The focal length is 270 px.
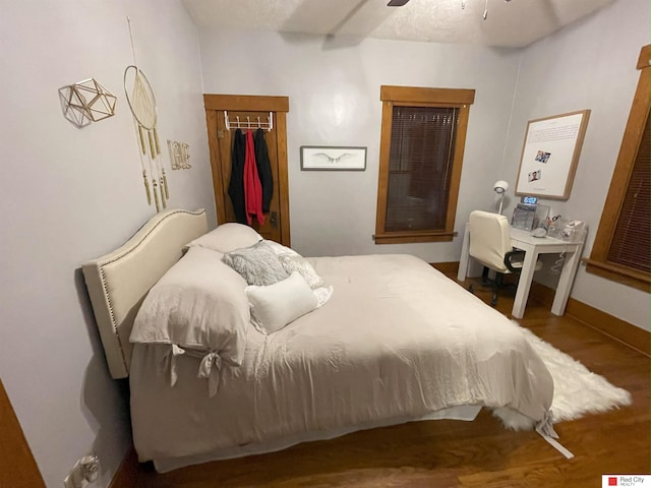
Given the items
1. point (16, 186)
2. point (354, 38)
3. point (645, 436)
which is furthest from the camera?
point (354, 38)

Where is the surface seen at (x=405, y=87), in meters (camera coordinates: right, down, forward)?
(0.88, -1.72, 2.95)

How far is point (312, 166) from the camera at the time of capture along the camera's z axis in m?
3.02

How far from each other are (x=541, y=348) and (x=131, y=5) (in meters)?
3.49

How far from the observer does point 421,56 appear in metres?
2.91

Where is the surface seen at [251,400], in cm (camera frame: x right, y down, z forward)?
(-31, 66, 113)

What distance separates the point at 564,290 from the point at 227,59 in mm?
3956

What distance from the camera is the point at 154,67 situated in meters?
1.63

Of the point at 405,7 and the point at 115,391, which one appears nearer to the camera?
the point at 115,391

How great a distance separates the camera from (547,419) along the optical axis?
1.44m

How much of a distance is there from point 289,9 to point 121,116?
1.85 meters

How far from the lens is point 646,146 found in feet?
6.71

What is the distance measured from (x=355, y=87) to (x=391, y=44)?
1.86 feet

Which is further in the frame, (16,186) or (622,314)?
(622,314)

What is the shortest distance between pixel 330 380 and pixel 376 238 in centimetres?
235

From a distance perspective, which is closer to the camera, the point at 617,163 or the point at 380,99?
the point at 617,163

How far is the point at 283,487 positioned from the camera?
1203mm

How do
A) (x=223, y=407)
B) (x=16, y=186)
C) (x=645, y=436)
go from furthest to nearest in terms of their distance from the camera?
1. (x=645, y=436)
2. (x=223, y=407)
3. (x=16, y=186)

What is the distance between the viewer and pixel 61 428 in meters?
0.86

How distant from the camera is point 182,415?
1.11 meters

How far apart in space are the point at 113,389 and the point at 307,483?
0.95 meters

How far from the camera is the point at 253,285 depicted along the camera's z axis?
1.49m

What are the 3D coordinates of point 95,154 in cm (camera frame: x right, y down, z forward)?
(-92, -36, 107)
